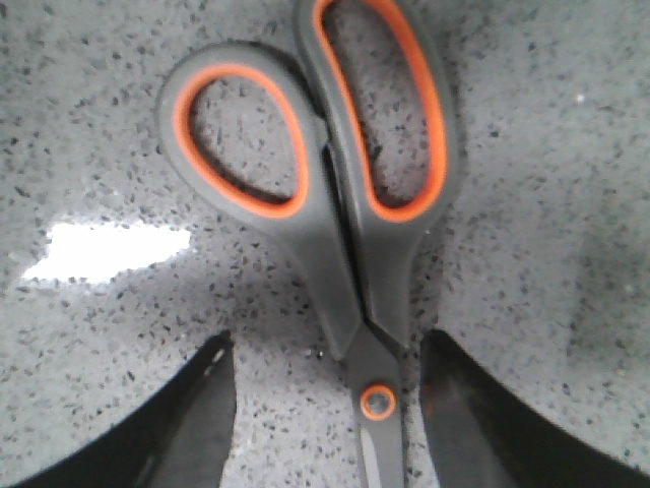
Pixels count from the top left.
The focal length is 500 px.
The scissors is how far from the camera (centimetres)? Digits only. 14.3
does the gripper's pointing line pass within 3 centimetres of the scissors Yes
